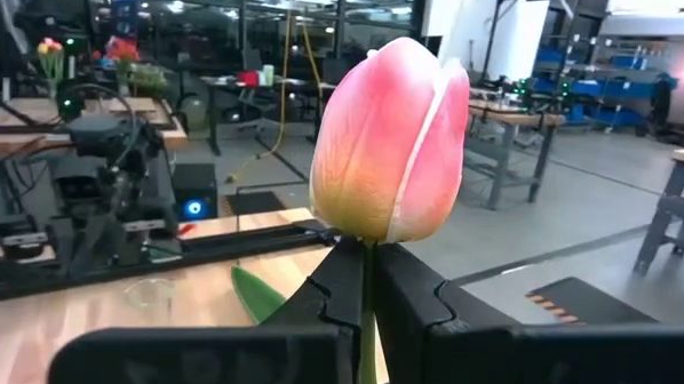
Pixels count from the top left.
Range to the spot at (442, 253)? In m, please. Just the number.
Answer:
2.45
I want the one farther from the camera, the spot at (340, 169) or the spot at (526, 318).
Answer:
spot at (526, 318)
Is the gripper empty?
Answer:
No, it's holding a flower.
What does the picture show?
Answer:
A black gripper holds a pink tulip above a wooden table in a workshop with robotic equipment and workbenches.
Distance of the spot at (230, 114) from the lens? In m, please. Just the number.
Answer:
4.81
I'd like the distance from the camera to the pink tulip at (389, 141). In m, please. Just the number.
Answer:
0.09
